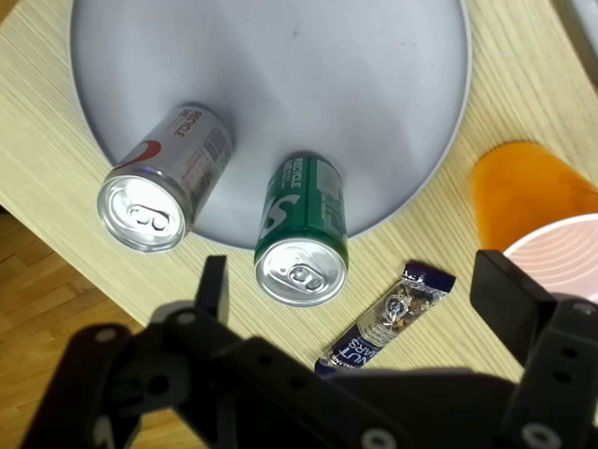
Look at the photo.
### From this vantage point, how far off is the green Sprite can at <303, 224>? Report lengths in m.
I'd estimate 0.260 m.

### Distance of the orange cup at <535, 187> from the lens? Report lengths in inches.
Around 10.5 in.

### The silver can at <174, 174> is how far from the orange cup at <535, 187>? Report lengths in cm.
Best guess: 20.3 cm.

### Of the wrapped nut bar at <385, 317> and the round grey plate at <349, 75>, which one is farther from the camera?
It would be the wrapped nut bar.

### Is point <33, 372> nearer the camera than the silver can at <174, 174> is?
no

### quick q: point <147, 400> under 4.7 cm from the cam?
no

